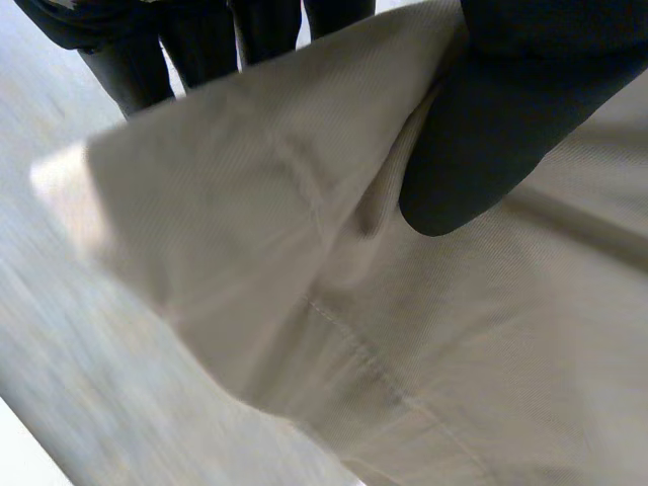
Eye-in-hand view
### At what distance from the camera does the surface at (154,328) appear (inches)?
The depth is 23.5 in.

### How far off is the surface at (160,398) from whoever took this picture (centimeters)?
Somewhere near 60.4 cm.

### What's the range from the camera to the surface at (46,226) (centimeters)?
Close to 58.3 cm.

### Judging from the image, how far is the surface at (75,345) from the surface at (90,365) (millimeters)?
Somewhere around 36 mm.

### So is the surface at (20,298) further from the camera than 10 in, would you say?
yes

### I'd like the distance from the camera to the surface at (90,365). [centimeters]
Close to 58.9 cm.

